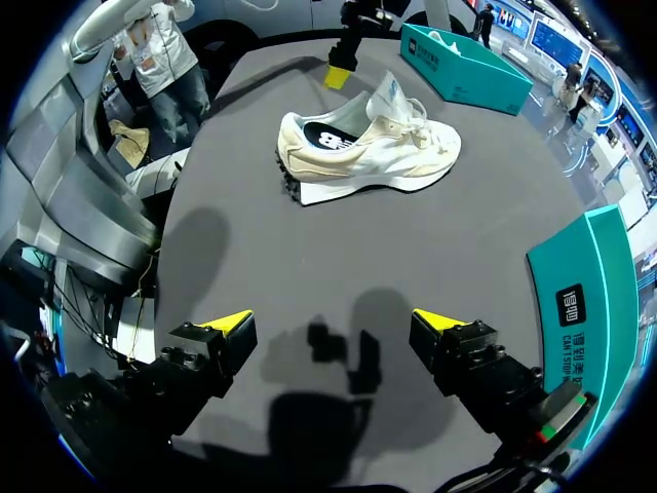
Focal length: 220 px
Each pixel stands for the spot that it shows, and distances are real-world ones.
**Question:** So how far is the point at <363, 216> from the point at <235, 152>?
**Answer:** 27.2 cm

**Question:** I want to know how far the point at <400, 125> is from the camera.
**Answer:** 22.6 cm

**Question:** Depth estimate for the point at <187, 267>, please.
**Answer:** 27.4 cm

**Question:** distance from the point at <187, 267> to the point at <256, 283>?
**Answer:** 12.3 cm

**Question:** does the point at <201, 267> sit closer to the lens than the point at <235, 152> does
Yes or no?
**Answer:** yes

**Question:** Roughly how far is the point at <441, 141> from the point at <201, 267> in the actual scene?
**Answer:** 39.7 cm

